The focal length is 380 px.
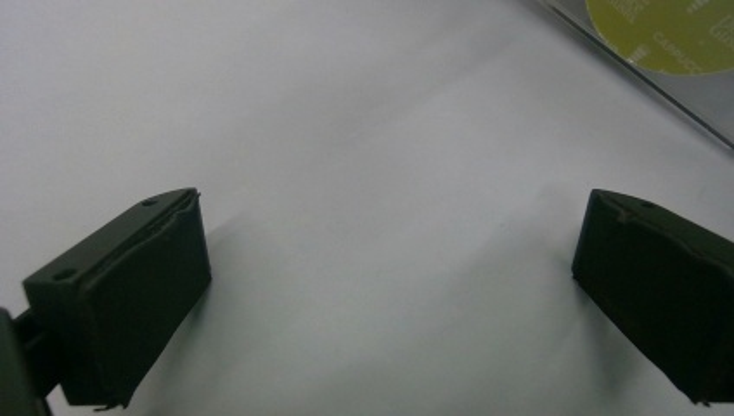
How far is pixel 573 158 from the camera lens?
110mm

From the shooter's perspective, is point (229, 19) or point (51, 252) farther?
point (229, 19)

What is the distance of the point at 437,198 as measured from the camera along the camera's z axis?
0.11m

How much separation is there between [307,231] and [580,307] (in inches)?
2.75

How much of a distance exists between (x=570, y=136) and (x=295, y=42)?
0.09 metres

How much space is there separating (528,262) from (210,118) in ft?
0.33

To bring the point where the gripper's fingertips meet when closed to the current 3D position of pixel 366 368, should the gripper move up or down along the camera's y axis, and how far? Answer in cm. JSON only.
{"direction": "down", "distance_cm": 3.1}

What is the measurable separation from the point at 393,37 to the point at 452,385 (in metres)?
0.11

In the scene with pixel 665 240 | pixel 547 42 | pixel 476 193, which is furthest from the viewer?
pixel 547 42

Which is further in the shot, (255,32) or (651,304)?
(255,32)

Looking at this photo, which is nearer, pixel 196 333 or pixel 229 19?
pixel 196 333

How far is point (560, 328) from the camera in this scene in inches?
3.59

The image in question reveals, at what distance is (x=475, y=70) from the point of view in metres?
0.12

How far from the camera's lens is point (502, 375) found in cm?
8.9

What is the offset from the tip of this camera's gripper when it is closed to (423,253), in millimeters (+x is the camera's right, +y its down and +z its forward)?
(5, 5, -14)

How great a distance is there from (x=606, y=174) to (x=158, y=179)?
0.13 meters

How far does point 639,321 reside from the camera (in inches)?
2.66

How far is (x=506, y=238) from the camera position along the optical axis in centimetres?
10.1

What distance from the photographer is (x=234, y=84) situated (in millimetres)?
119

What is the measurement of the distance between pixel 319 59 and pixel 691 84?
12.1 centimetres

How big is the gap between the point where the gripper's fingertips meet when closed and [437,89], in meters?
0.05

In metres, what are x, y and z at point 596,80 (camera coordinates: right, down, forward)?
(0.074, -0.041, 0.121)

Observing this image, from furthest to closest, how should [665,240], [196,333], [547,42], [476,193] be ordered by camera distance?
[547,42], [476,193], [196,333], [665,240]

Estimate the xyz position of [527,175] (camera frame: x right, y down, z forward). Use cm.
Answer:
(4.6, -0.9, 10.8)

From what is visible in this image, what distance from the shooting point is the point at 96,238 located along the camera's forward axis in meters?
0.07

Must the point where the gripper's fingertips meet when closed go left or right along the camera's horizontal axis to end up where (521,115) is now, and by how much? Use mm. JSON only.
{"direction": "right", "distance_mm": 38}

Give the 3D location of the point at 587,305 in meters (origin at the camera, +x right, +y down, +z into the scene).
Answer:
(0.051, 0.023, 0.087)
